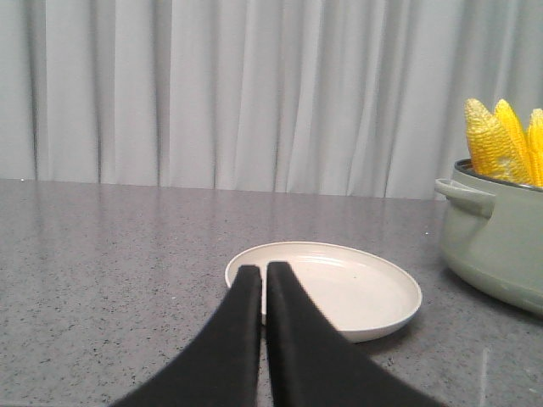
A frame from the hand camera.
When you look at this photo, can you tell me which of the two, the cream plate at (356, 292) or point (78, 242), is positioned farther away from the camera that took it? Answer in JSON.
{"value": "point (78, 242)"}

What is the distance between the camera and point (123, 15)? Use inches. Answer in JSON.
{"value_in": 31.6}

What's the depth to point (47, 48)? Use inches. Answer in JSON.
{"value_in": 32.2}

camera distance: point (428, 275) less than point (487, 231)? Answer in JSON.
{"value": false}

